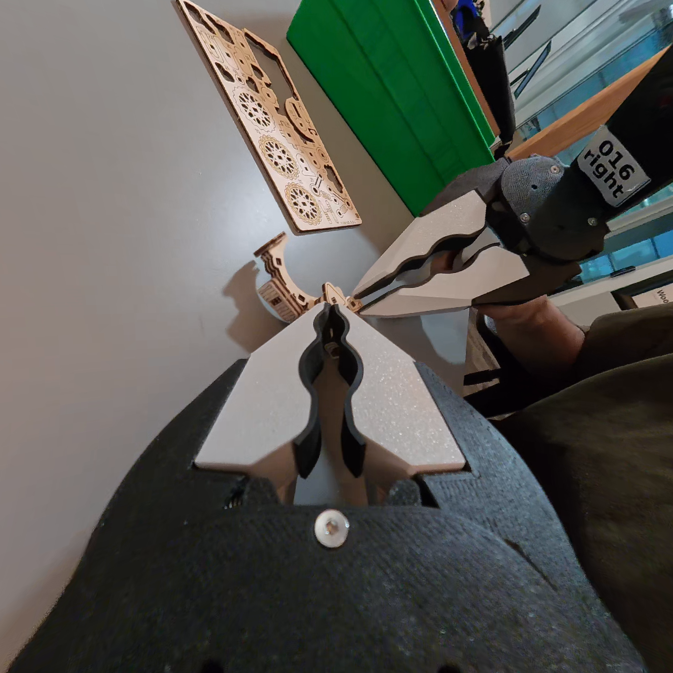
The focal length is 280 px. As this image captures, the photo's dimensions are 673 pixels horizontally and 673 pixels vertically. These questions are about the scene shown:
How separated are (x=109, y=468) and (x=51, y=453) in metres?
0.016

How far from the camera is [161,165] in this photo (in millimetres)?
139

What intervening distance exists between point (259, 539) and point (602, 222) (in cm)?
23.9

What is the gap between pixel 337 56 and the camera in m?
0.272

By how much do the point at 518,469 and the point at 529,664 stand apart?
34mm

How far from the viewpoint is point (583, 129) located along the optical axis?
6.362 ft

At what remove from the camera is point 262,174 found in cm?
19.0

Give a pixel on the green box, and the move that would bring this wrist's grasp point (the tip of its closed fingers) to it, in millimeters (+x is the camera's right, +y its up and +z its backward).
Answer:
(382, 91), offset (46, 229, -128)

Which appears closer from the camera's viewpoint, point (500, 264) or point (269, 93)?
point (500, 264)

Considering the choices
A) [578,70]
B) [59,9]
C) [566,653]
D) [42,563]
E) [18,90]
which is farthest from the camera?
[578,70]

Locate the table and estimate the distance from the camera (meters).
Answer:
(109, 218), 0.116 meters

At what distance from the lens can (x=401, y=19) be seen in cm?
23.9

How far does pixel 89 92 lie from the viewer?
4.93 inches

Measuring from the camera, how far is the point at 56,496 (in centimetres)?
8.2

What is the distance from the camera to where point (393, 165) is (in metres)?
0.330

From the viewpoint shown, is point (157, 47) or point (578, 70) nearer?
point (157, 47)

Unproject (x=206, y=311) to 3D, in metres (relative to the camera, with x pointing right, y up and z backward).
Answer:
(-0.061, 0.012, -0.132)

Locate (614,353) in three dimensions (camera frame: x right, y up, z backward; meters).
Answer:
(0.290, -0.017, -0.294)

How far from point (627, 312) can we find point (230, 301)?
402mm
